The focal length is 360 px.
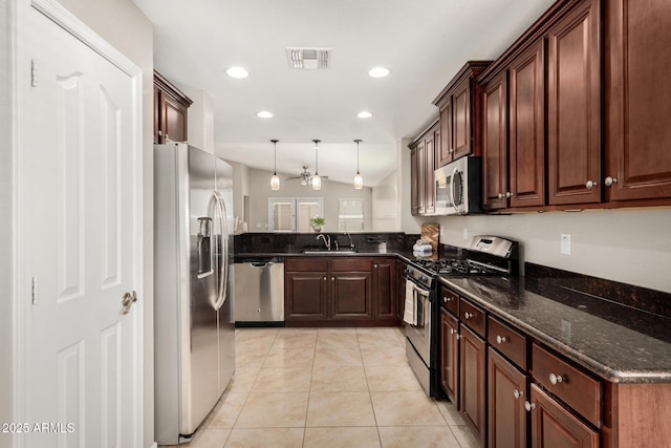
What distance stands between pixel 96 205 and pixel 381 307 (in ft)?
11.3

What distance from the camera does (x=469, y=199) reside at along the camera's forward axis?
2.46 meters

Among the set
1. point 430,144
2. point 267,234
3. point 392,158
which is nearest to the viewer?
point 430,144

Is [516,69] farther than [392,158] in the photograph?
No

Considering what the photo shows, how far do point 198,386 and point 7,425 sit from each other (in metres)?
1.18

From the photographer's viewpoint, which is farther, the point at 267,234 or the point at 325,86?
the point at 267,234

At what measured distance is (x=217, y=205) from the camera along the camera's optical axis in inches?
100

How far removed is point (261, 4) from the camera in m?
1.89

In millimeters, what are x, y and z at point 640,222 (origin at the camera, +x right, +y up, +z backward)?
(1324, 5, -1549)

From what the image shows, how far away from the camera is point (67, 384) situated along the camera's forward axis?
1407 millimetres

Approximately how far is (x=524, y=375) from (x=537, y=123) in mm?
1195

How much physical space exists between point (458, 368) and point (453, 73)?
2164 mm

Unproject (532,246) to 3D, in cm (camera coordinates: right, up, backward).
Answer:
(130, -15, -235)

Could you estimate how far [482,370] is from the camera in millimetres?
1856

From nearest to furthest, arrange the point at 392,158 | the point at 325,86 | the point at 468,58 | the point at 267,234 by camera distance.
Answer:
the point at 468,58 < the point at 325,86 < the point at 267,234 < the point at 392,158

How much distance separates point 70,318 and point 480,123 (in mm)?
2522

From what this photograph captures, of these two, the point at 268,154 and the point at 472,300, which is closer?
the point at 472,300

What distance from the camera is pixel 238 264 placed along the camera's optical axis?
4.38 m

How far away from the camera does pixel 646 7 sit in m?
1.16

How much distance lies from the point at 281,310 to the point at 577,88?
375cm

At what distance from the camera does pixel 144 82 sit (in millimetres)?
1997

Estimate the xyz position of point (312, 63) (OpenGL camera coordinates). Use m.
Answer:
(-0.16, 1.16, -2.57)

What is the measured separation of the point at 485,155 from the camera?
7.82 feet
